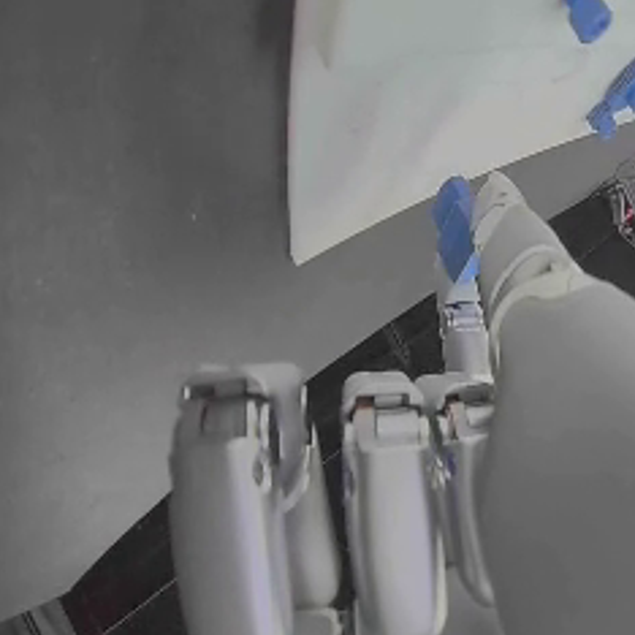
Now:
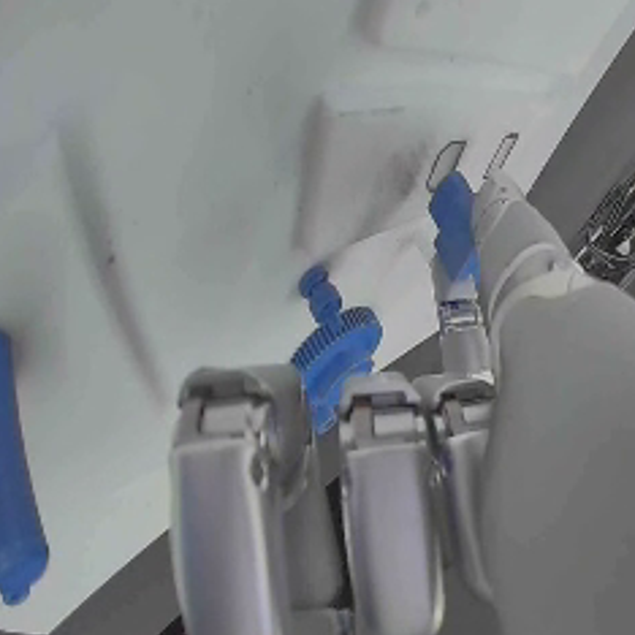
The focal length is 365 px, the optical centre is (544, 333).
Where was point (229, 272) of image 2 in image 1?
out of view
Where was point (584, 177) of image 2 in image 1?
out of view
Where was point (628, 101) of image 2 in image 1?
out of view
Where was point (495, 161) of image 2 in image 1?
out of view
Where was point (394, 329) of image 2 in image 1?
out of view
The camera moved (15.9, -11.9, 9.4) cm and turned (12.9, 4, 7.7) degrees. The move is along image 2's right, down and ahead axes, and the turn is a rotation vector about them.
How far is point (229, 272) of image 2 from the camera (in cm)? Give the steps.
Match in image 1: out of view, so can't triangulate
Depth ≈ 9.3 cm
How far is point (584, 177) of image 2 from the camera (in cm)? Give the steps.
Match in image 1: out of view, so can't triangulate
Depth ≈ 35.9 cm
